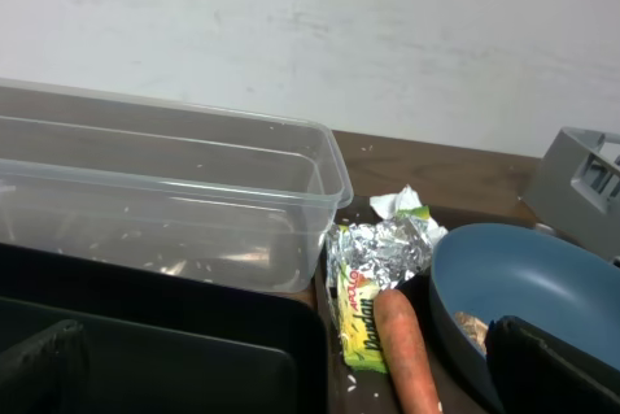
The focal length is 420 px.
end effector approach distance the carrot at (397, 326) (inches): 5.9
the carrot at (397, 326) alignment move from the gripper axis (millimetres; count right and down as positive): (+75, +140)
